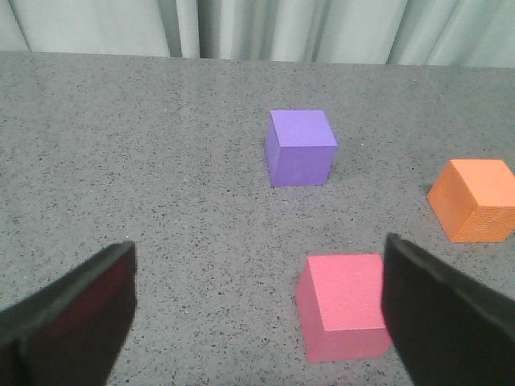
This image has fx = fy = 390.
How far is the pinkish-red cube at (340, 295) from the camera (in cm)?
30.1
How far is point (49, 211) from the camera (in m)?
0.384
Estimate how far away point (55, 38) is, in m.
0.569
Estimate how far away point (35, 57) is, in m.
0.562
